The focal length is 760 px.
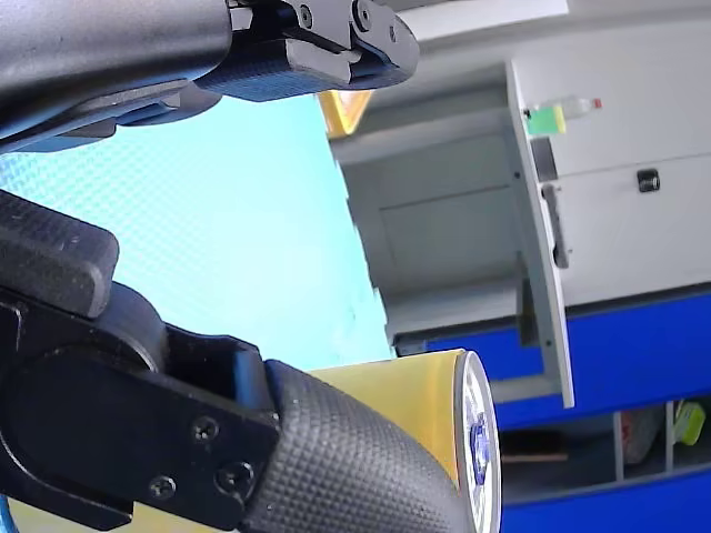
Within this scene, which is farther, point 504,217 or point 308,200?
point 504,217

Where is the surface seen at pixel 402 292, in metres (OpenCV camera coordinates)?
(0.274, -0.016, 2.192)

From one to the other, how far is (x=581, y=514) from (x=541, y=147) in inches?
58.66

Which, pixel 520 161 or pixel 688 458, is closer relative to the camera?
pixel 520 161

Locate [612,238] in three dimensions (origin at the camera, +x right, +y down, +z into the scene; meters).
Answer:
(0.872, -0.171, 2.007)

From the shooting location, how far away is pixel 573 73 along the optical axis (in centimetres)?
194.7

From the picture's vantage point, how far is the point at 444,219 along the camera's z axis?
205.9 cm

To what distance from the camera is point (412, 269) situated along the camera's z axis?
7.060 ft

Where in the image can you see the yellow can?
(433, 405)

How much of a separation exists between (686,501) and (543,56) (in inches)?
64.36

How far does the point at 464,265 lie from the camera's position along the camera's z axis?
211.0cm

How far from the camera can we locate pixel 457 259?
6.908ft

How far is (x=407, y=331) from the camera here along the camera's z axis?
88.19 inches

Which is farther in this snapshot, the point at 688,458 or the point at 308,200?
the point at 688,458

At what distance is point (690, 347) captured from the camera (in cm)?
211.3

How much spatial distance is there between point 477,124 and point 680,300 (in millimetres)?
963

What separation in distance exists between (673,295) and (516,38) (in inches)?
35.79

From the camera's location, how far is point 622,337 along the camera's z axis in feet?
7.104
